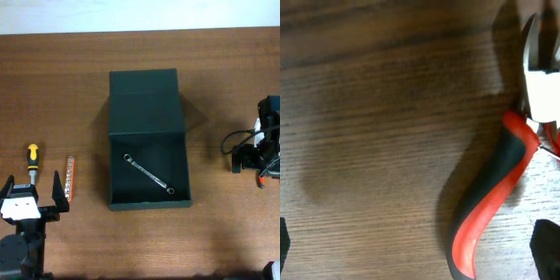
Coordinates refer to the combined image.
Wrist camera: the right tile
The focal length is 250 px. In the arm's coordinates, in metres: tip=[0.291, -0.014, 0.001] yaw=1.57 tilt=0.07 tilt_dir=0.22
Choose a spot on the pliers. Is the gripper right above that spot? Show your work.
Pliers: at (545, 148)
Where the gripper would land: (408, 208)
Error right in the image ≈ 0.046 m
Error up in the image ≈ 0.033 m
Image right, in the arm's axes = (cos(yaw), sin(yaw)) = (cos(1.57), sin(1.57)) = (0.001, 1.000)
Image up, in the arm's axes = (-sin(yaw), cos(yaw)) = (-1.000, 0.001)
Move = error right × image right + error up × image up = 0.046 × (0.001, 1.000) + 0.033 × (-1.000, 0.001) = (-0.033, 0.046) m
Goal = tip + move = (0.291, -0.014) + (-0.033, 0.046) = (0.258, 0.032) m
Length of the move = √((-0.033)² + 0.046²) = 0.057 m
Lined up (within 0.02 m)? 0.057 ≥ 0.02, so no
